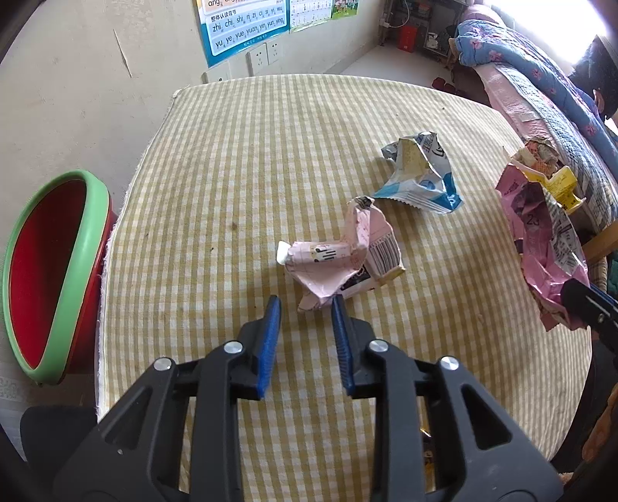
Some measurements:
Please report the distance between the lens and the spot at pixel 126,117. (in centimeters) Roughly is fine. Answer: 31 centimeters
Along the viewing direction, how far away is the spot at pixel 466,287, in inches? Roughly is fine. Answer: 6 inches
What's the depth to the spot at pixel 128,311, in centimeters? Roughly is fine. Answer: 13 centimeters
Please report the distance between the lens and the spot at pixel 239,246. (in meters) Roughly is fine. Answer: 0.16 meters
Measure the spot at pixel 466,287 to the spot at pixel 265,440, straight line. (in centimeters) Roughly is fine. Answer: 17 centimeters
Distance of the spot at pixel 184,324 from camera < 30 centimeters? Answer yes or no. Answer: yes
